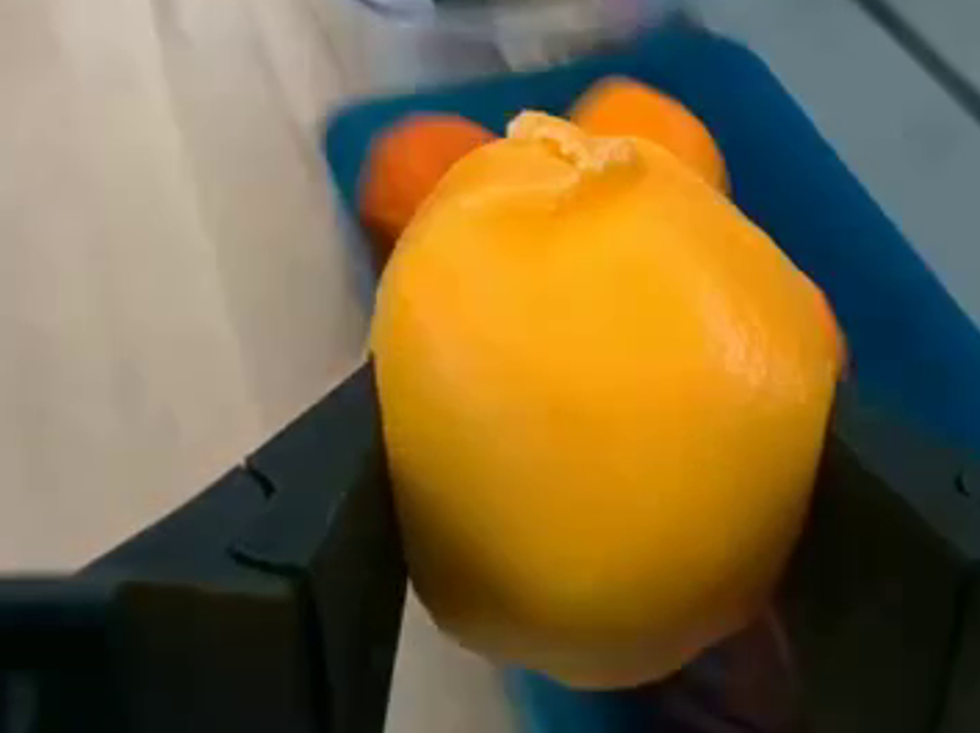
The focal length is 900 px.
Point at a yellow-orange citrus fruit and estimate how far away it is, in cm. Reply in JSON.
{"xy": [624, 109], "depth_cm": 33.8}
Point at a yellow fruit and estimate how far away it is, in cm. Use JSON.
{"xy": [604, 338], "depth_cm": 8.1}
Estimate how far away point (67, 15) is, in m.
0.443
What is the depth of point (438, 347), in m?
0.083
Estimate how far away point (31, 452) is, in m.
0.306
